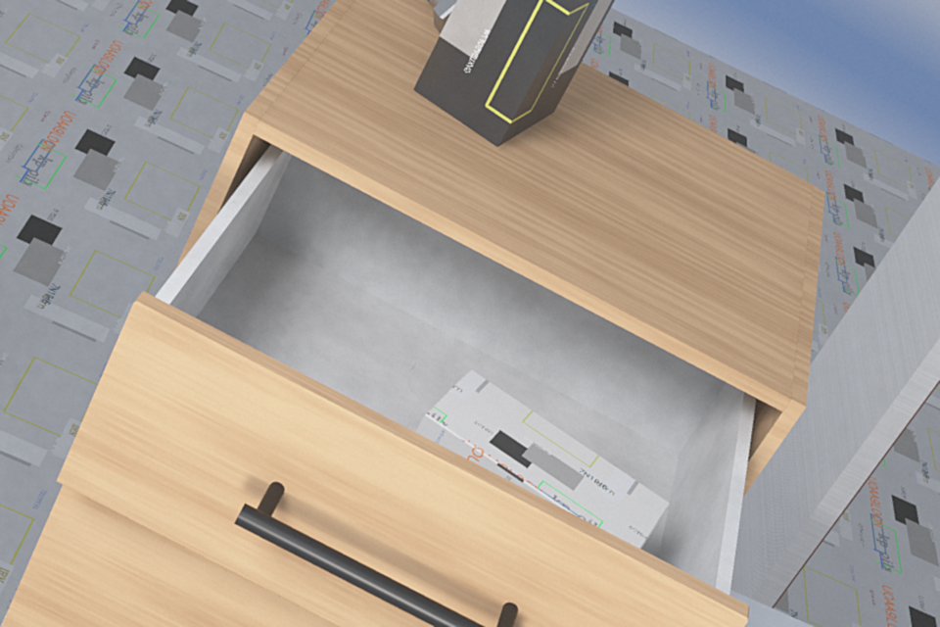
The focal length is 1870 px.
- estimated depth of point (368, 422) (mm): 873
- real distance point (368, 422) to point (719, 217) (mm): 396
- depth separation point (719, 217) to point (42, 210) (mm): 2361
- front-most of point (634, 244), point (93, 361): point (634, 244)
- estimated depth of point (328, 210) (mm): 1166
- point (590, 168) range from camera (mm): 1166
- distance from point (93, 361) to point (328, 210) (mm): 2175
